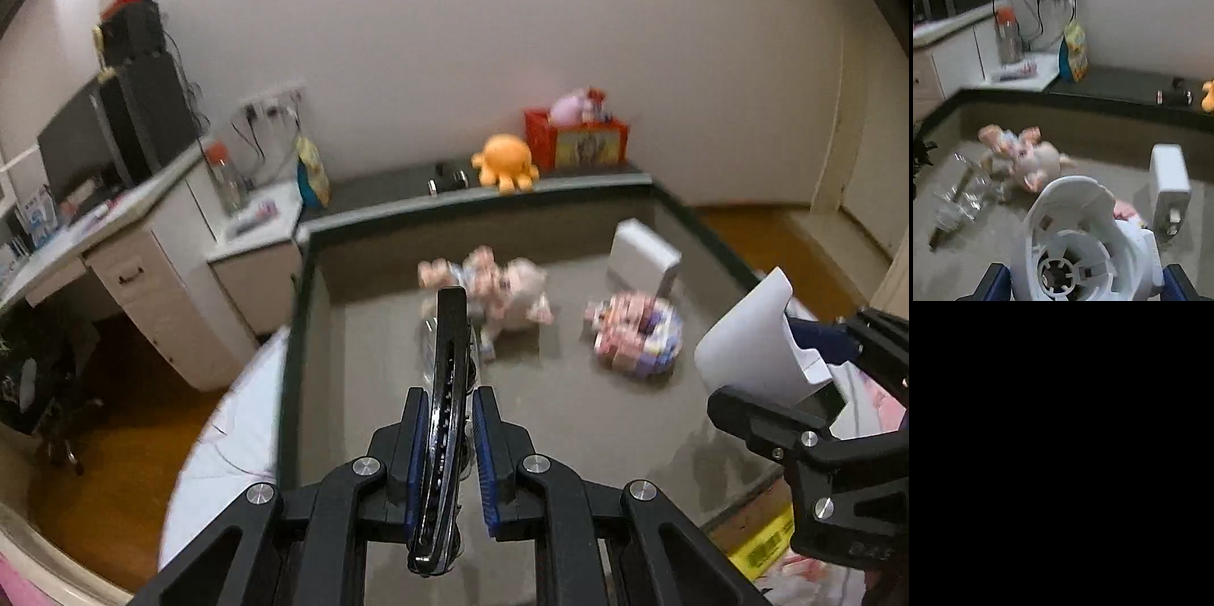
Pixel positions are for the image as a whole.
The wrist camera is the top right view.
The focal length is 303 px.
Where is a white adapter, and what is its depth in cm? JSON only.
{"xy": [1171, 177], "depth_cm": 19.5}
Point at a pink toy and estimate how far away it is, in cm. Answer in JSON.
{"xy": [1031, 157], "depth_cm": 22.3}
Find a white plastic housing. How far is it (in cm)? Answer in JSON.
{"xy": [1083, 270], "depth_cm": 12.1}
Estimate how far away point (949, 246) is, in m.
0.209
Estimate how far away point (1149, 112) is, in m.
0.249
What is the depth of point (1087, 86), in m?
1.089
